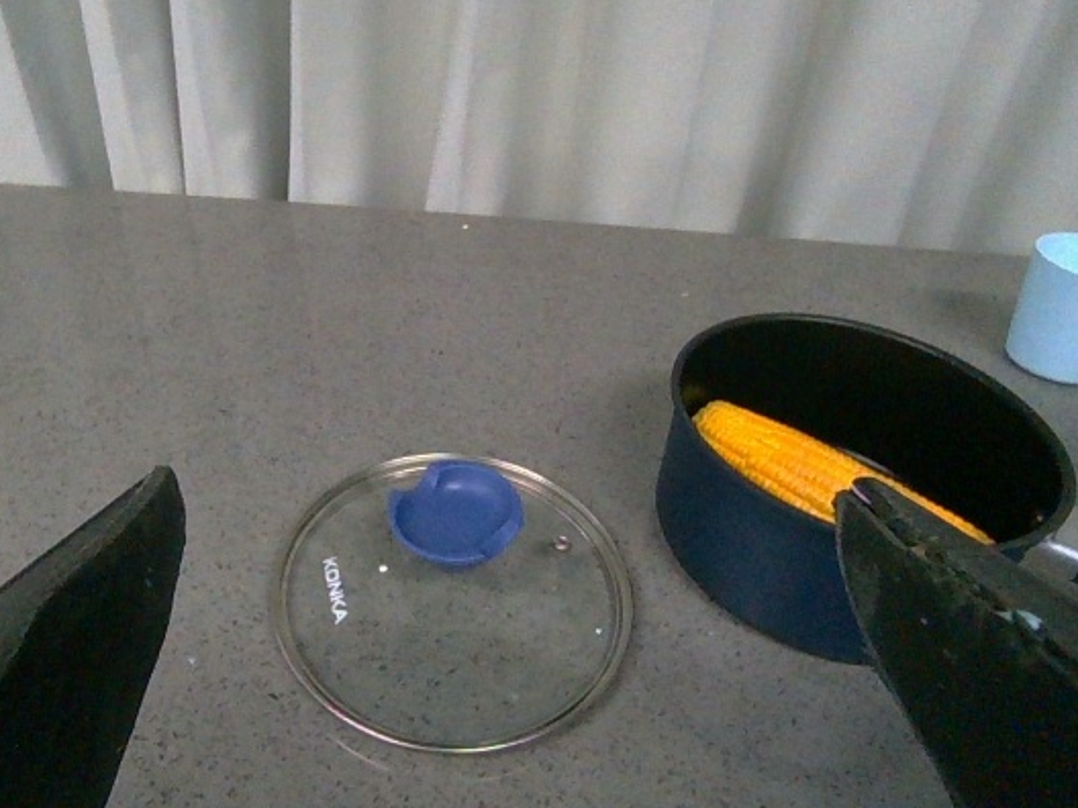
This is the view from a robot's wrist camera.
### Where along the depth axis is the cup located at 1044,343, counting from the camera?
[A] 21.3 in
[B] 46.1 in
A

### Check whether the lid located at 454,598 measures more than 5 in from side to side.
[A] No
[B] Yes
B

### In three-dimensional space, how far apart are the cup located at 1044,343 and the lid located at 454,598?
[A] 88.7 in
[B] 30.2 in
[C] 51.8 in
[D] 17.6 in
D

